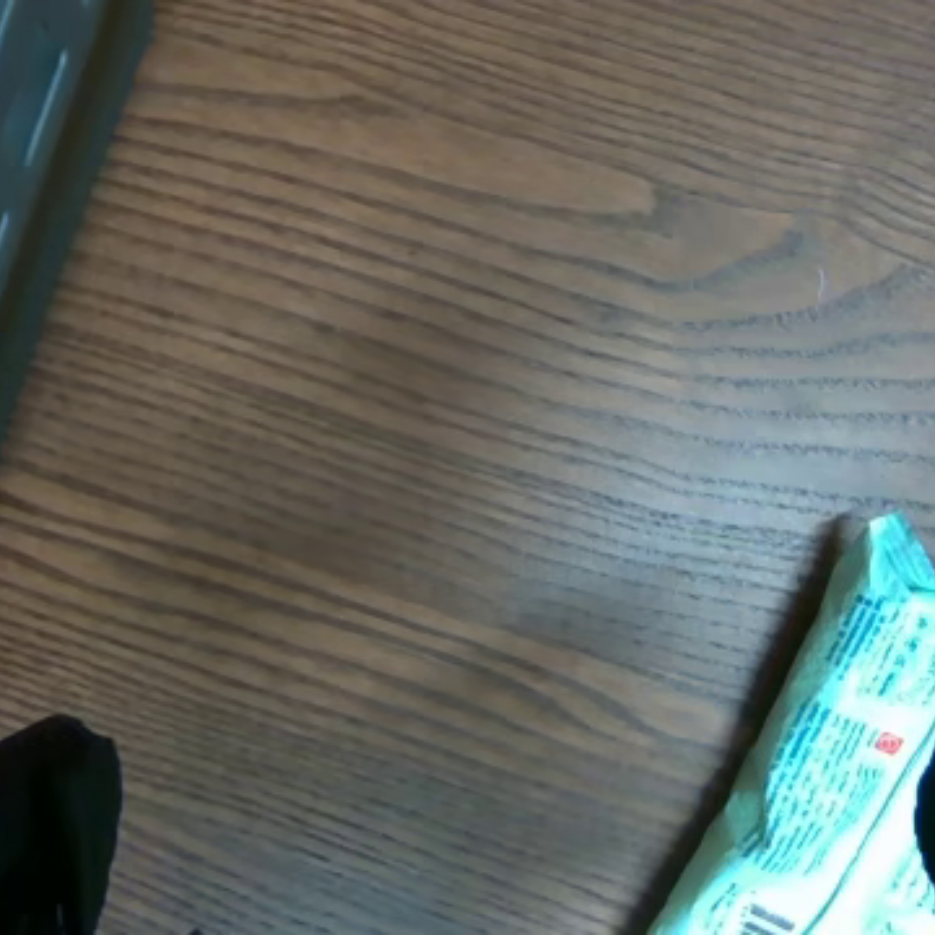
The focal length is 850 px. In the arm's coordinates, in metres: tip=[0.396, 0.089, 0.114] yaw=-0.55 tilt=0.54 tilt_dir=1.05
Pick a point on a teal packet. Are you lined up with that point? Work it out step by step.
Teal packet: at (925, 660)
Where the gripper would land: (511, 643)
Error right in the image: about 0.091 m
Error up in the image: about 0.001 m
Image right, in the arm's axes = (cos(yaw), sin(yaw)) = (cos(-0.55), sin(-0.55)) = (0.853, -0.523)
Image up, in the arm's axes = (-sin(yaw), cos(yaw)) = (0.523, 0.853)
Move = error right * image right + error up * image up = 0.091 * (0.853, -0.523) + 0.001 * (0.523, 0.853) = (0.078, -0.047) m
Goal = tip + move = (0.396, 0.089) + (0.078, -0.047) = (0.474, 0.042) m
Distance to move = sqrt(0.078^2 + (-0.047)^2) = 0.091 m
Lined up (within 0.02 m)? 0.091 >= 0.02, so no
